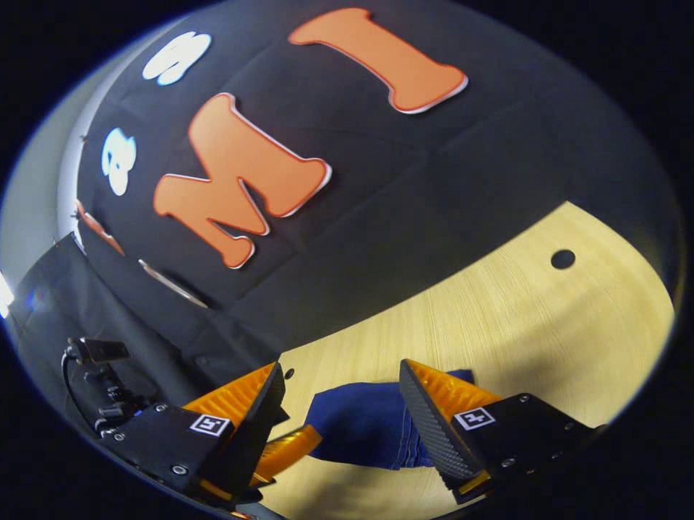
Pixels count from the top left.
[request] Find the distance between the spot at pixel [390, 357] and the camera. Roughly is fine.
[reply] About 19 inches.
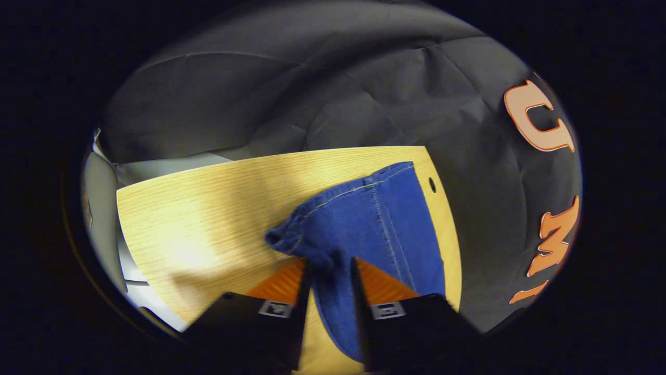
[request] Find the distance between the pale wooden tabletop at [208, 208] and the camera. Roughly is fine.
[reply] About 5 inches.
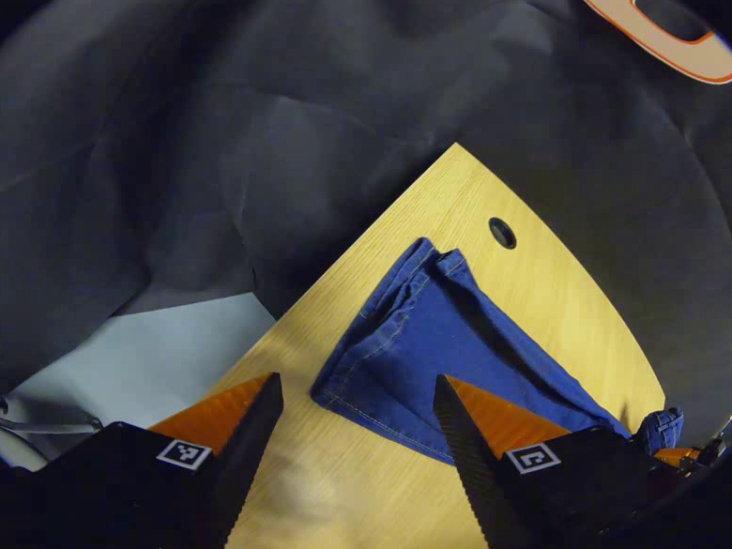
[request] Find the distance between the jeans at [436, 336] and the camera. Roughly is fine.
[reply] About 10 inches.
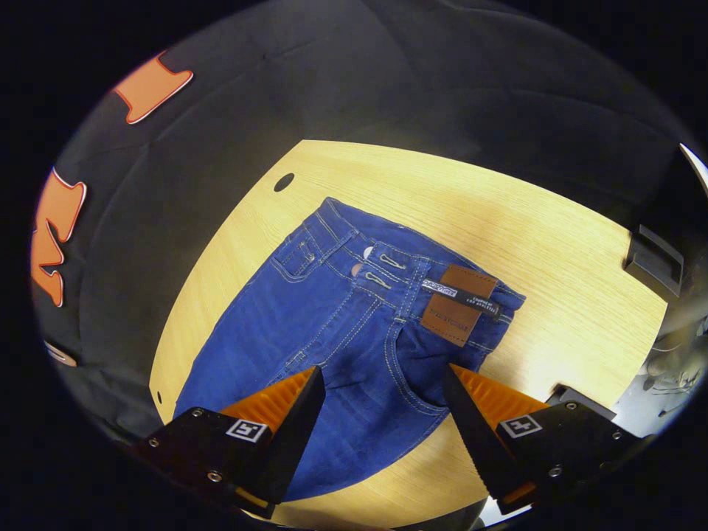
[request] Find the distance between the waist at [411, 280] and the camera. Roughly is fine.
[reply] About 7 inches.
